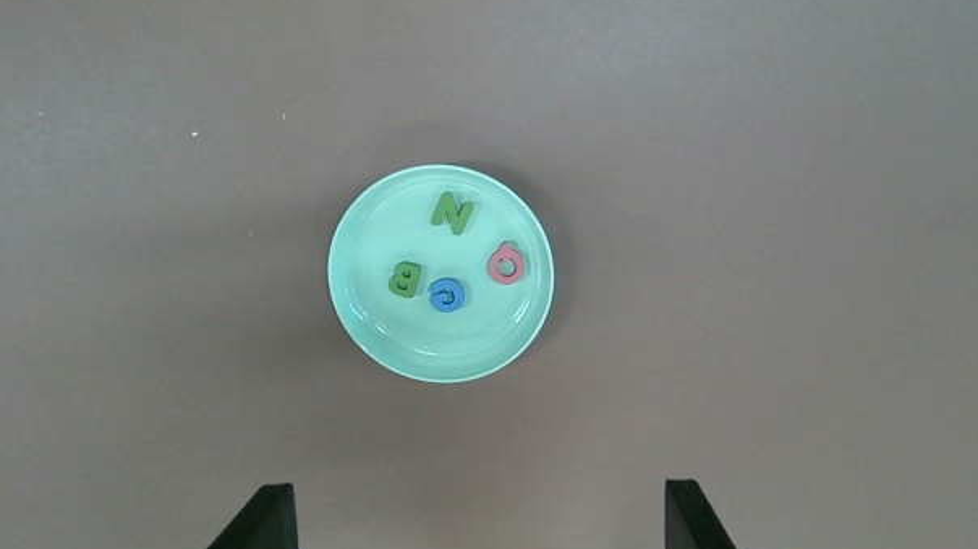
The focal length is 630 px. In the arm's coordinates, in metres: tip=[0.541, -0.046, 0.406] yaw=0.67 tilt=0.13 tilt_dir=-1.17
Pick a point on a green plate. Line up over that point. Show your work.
Green plate: at (441, 263)
Where the gripper would land: (520, 224)
Error right in the image ≈ -0.072 m
Error up in the image ≈ -0.035 m
Image right, in the arm's axes = (cos(yaw), sin(yaw)) = (cos(0.67), sin(0.67)) = (0.784, 0.621)
Image up, in the arm's axes = (-sin(yaw), cos(yaw)) = (-0.621, 0.784)
Move = error right · image right + error up · image up = -0.072 · (0.784, 0.621) + (-0.035) · (-0.621, 0.784) = (-0.035, -0.072) m
New position = tip + move = (0.541, -0.046) + (-0.035, -0.072) = (0.506, -0.118) m
Length of the move = √((-0.035)² + (-0.072)²) = 0.080 m
Lined up before the move (within 0.02 m)? 0.080 ≥ 0.02, so no
